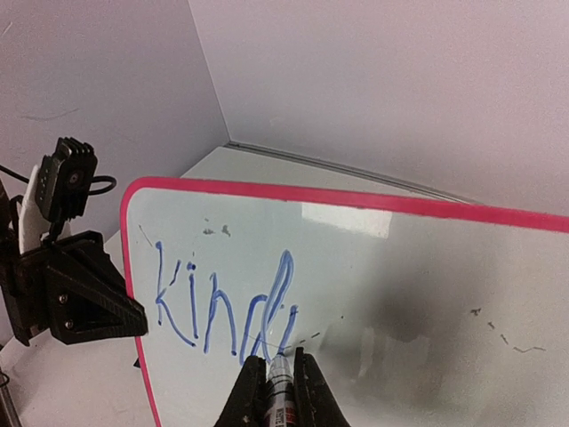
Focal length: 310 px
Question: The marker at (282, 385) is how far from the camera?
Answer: I'd estimate 7.2 centimetres.

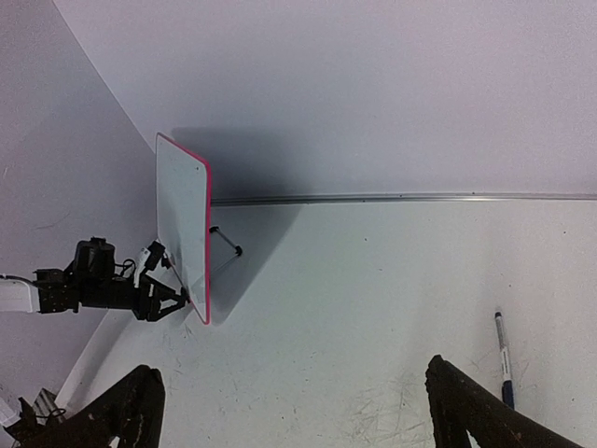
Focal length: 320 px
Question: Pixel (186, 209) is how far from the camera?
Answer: I'd estimate 55.9 centimetres.

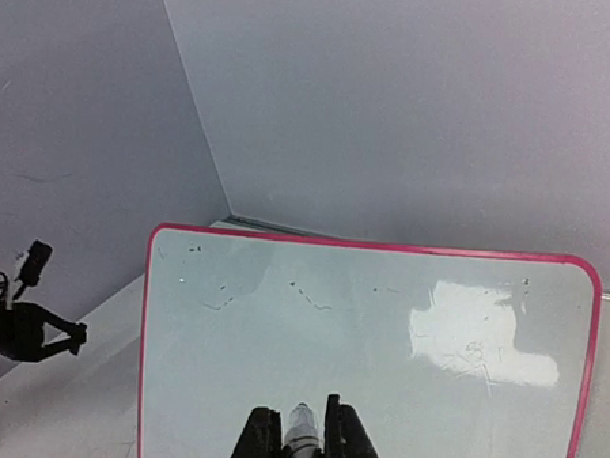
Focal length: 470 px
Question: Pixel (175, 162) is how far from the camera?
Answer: I'd estimate 98.0 centimetres.

